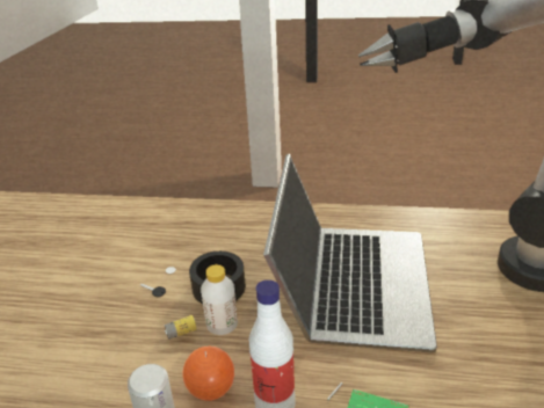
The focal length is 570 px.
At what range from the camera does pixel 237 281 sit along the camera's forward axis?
1.030 meters

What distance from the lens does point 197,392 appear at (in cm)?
84.3

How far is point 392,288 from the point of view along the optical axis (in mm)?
1045

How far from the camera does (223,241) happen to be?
3.923 feet

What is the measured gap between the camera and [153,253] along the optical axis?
117.4 centimetres

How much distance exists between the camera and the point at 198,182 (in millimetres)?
2922

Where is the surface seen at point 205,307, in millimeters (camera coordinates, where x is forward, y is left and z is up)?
(961, 111, -173)

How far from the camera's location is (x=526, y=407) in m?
0.851

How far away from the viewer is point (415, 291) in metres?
1.036

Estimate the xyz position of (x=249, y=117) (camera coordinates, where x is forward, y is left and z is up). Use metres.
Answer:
(2.646, 0.103, 0.403)

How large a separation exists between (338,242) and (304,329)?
259 millimetres

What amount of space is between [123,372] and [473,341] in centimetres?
56.9

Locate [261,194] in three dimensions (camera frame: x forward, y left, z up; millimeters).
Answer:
(2807, 52, 49)

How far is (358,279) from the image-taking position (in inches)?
41.92
